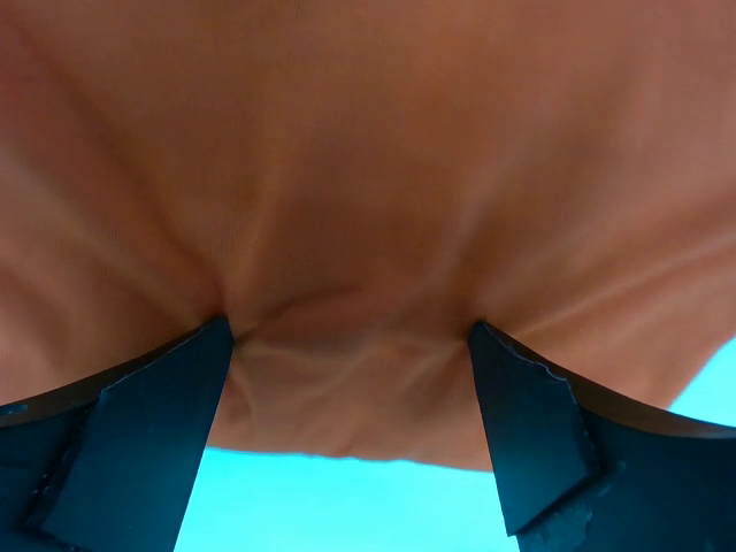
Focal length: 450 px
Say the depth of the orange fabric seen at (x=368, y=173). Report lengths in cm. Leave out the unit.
11.4
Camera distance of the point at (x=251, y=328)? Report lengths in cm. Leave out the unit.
14.0
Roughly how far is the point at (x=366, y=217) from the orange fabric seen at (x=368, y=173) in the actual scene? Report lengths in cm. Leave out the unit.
1.3
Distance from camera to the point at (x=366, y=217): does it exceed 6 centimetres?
yep
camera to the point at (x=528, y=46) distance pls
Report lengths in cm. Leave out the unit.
10.3
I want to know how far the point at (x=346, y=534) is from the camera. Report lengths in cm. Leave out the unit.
26.3
